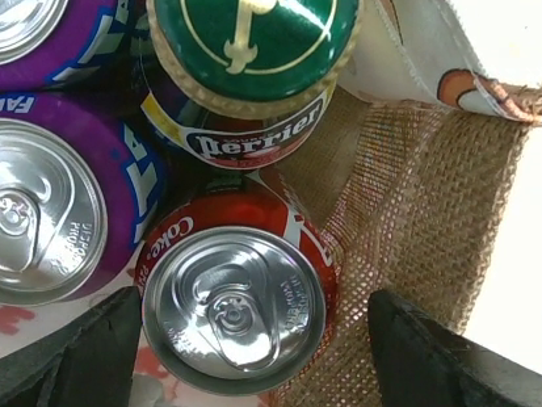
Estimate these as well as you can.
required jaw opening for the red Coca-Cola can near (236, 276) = 5.8 centimetres.
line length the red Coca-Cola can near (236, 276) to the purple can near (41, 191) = 5.7 centimetres.
